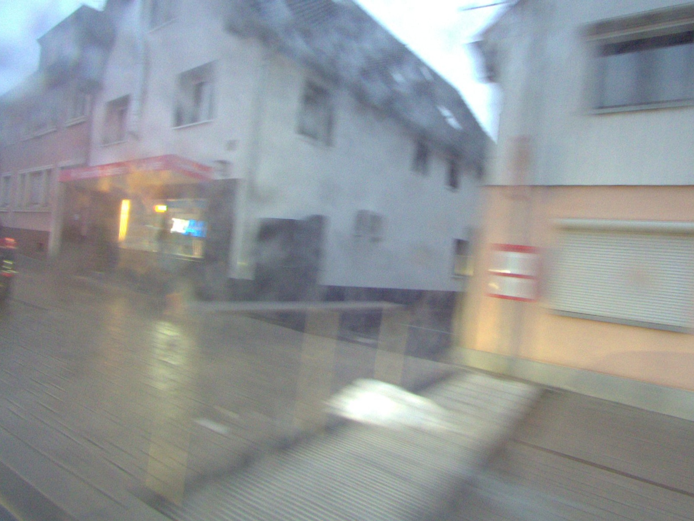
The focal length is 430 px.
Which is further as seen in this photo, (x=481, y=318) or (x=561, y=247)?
(x=481, y=318)

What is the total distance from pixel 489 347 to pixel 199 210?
6950 millimetres

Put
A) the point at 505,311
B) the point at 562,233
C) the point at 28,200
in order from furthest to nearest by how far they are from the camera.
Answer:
1. the point at 28,200
2. the point at 505,311
3. the point at 562,233

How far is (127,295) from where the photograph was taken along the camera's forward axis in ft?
33.8

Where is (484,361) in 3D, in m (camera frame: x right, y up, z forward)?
(2.10, -1.49, 6.35)

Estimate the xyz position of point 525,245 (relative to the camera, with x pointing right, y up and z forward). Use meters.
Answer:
(2.62, 0.21, 6.13)

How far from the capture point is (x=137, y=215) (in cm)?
1215

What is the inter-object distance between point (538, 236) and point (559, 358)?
5.59 feet

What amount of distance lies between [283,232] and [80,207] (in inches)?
408

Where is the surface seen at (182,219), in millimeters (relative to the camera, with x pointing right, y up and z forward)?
(-3884, 932, 10510)

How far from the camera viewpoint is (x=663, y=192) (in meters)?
5.22

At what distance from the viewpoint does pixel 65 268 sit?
15.2 m

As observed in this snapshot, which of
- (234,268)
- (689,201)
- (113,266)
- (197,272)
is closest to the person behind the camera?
(689,201)

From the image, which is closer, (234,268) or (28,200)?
(234,268)

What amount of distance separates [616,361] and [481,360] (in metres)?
1.81

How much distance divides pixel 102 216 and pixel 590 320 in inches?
539

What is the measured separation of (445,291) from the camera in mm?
15729

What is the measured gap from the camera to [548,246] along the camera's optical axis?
19.7 feet

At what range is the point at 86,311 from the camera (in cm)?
774

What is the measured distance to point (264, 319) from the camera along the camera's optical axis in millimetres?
8996

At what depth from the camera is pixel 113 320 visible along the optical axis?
7.38 m

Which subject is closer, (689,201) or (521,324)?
(689,201)

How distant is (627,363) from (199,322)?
6810mm
